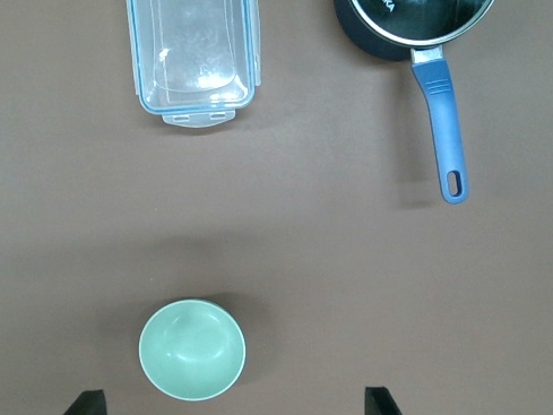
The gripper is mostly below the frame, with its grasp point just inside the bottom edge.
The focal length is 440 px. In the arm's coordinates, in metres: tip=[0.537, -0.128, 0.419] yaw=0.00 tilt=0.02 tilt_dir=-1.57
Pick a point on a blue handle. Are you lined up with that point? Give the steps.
Blue handle: pixel (432, 74)
Spot straight below the gripper: (254, 239)
Offset right in the image ≈ 0.191 m
Offset up in the image ≈ 0.188 m
Image right, in the arm's axes = (cos(yaw), sin(yaw)) = (cos(0.00), sin(0.00)) = (1.000, 0.000)
Image up, in the arm's axes = (-sin(yaw), cos(yaw)) = (0.000, 1.000)
Move = offset right · image right + offset up · image up = 0.191 · (1.000, 0.000) + 0.188 · (0.000, 1.000) = (0.191, 0.188) m
Target = tip + move = (0.537, -0.128) + (0.191, 0.188) = (0.728, 0.060) m
Length of the move = √(0.191² + 0.188²) = 0.268 m
Lined up (within 0.02 m)? 0.268 ≥ 0.02, so no
